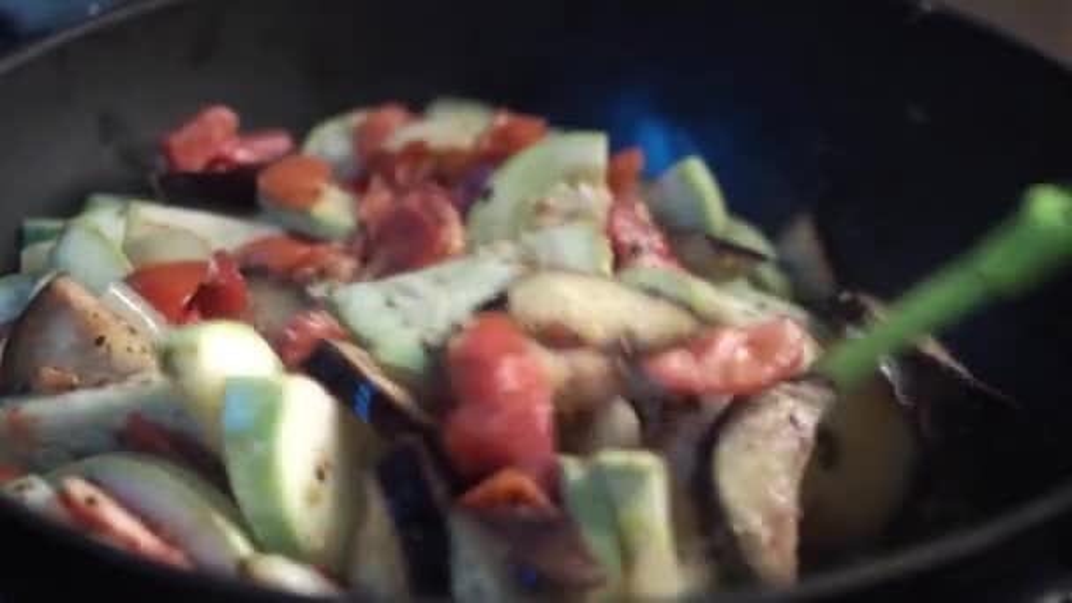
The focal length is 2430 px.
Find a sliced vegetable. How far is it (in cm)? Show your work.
Pixel: (171, 506)
Endpoints: (87, 459), (251, 552)
Apparent size = sqrt((251 - 87)**2 + (552 - 459)**2) = 189 px
Real size ~ 4.7 cm
Depth = focal length * real size / apparent size = 2430 * 4.7 / 189 = 60.4 cm
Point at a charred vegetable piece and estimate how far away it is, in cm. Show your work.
Pixel: (762, 480)
Endpoints: (743, 579), (783, 383)
Apparent size = sqrt((783 - 743)**2 + (579 - 383)**2) = 200 px
Real size ~ 5.0 cm
Depth = focal length * real size / apparent size = 2430 * 5.0 / 200 = 60.8 cm
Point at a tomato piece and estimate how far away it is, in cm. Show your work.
Pixel: (732, 360)
Endpoints: (647, 372), (806, 344)
Apparent size = sqrt((806 - 647)**2 + (372 - 344)**2) = 161 px
Real size ~ 4.2 cm
Depth = focal length * real size / apparent size = 2430 * 4.2 / 161 = 63.4 cm
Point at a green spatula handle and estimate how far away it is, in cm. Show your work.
Pixel: (965, 284)
Endpoints: (827, 378), (1071, 212)
Apparent size = sqrt((1071 - 827)**2 + (378 - 212)**2) = 295 px
Real size ~ 7.6 cm
Depth = focal length * real size / apparent size = 2430 * 7.6 / 295 = 62.6 cm
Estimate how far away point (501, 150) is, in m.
0.797
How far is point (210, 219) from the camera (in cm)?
77.0
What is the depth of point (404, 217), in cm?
75.0
